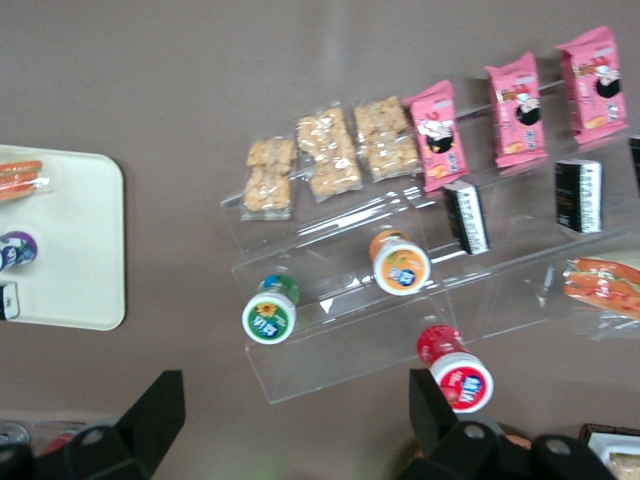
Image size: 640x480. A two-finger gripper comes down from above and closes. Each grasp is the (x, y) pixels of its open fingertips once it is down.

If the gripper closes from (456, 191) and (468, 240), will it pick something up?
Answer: No

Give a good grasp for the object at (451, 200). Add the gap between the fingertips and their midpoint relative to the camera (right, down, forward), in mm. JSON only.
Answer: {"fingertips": [[437, 221], [488, 210]], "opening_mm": 58, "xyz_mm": [155, -28, 432]}

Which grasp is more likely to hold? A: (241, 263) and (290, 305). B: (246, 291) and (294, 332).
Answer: B

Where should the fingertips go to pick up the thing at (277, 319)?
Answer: [[242, 296], [304, 323]]

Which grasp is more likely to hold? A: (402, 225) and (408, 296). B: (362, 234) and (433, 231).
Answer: A

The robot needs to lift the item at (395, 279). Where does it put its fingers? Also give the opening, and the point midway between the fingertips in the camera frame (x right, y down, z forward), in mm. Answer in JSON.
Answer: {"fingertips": [[366, 279], [430, 244]], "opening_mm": 78, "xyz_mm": [80, 23, 420]}

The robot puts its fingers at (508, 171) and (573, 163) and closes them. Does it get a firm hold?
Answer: No

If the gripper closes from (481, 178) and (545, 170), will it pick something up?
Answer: No

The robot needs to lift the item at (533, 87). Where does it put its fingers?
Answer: [[476, 132], [544, 112]]

